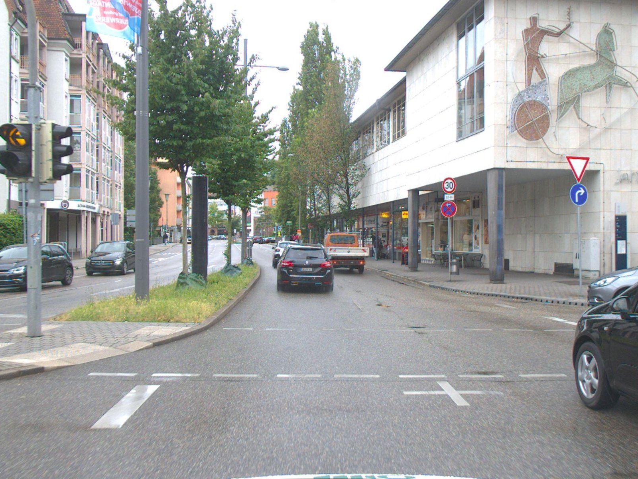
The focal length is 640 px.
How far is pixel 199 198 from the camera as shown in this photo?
18.6 meters

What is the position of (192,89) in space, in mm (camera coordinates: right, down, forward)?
(-3067, -3474, 15708)

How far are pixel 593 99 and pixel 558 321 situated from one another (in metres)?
12.4

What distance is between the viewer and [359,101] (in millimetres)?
47132

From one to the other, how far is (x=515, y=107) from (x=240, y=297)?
38.6 feet

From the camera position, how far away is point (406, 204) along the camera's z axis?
125 feet

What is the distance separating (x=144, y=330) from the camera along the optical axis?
10.8m

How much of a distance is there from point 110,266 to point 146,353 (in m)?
22.7

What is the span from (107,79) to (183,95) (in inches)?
74.9

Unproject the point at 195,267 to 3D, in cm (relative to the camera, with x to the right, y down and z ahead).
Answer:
(-355, 75, 1857)

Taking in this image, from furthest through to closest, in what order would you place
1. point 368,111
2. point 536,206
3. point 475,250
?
point 368,111 > point 475,250 > point 536,206

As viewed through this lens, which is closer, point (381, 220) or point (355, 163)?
point (355, 163)

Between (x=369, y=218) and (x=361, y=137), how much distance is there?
7.71 metres

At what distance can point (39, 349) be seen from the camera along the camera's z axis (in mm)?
8964

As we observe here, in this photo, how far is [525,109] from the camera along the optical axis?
72.5ft

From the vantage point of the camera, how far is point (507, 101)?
868 inches

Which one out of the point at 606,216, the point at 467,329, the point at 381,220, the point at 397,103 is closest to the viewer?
the point at 467,329

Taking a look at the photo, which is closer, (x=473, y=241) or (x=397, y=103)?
(x=473, y=241)

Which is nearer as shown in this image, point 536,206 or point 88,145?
point 536,206

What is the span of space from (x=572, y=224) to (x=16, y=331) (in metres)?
20.1

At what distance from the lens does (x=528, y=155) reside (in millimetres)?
22160

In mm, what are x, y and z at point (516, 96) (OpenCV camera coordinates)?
(6798, -4686, 22055)

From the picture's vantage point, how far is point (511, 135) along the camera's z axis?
22033 mm
